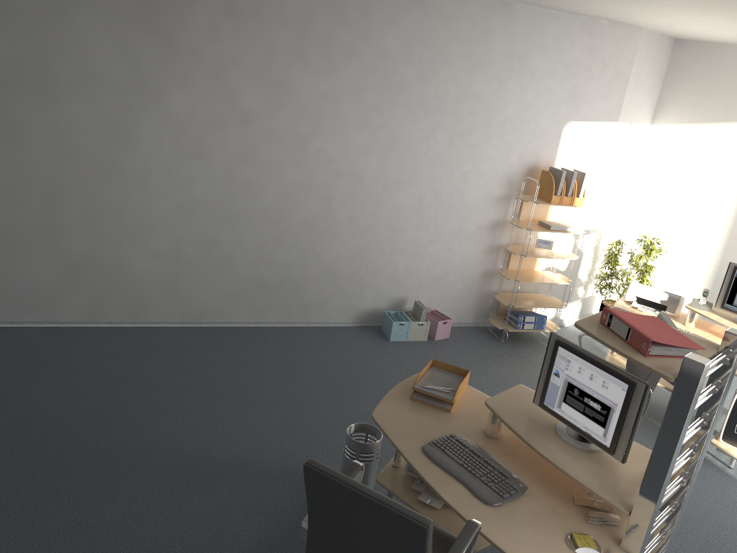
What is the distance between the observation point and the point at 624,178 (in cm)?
666

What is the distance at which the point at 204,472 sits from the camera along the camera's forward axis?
369 centimetres

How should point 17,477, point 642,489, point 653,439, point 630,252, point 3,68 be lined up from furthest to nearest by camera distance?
point 630,252 → point 653,439 → point 3,68 → point 17,477 → point 642,489

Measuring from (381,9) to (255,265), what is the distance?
7.66 feet

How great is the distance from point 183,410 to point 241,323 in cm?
145

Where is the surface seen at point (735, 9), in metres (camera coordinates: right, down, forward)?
(2.29, -1.67, 3.98)

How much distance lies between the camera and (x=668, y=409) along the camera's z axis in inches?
90.0

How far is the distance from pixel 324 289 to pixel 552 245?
2182 millimetres

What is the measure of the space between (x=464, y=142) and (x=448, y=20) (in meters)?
1.03

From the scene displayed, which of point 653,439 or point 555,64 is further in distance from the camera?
point 555,64

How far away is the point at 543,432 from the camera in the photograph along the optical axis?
292 centimetres

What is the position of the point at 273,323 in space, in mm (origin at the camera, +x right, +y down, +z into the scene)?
(-849, 423, 5723)

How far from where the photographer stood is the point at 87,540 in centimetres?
309

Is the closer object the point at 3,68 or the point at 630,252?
the point at 3,68

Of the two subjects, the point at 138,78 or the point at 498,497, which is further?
the point at 138,78

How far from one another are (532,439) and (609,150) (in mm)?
4193

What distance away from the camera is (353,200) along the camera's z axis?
556cm

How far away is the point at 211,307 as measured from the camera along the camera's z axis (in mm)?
5505

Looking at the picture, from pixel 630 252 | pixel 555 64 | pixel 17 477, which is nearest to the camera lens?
pixel 17 477

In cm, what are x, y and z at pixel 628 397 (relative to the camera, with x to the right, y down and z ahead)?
(107, 50, 263)

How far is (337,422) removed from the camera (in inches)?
173

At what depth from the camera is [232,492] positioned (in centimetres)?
356

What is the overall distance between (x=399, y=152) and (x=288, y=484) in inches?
119
